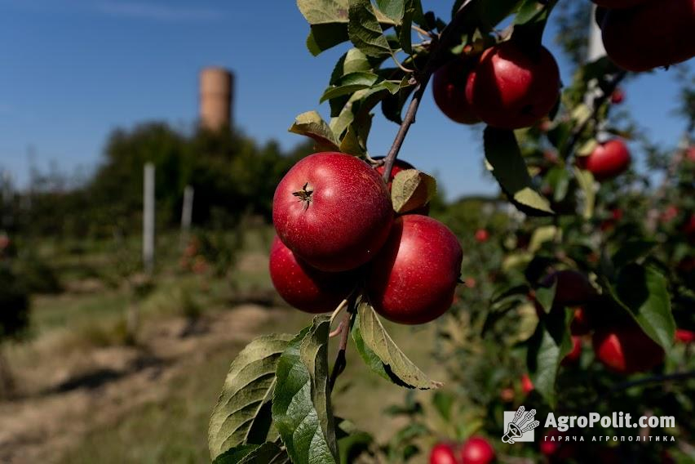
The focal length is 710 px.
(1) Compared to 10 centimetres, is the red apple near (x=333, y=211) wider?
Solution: No.
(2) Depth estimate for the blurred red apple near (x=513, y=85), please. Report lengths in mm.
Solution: It's about 522 millimetres away.
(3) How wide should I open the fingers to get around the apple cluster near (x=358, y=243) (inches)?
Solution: It measures about 5.1 inches.
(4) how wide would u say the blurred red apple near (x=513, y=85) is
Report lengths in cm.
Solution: roughly 7.0 centimetres
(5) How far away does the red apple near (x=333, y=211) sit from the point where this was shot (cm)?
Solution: Approximately 43.8 centimetres.
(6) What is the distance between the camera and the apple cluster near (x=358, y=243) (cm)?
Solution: Somewhere near 43.2 centimetres.
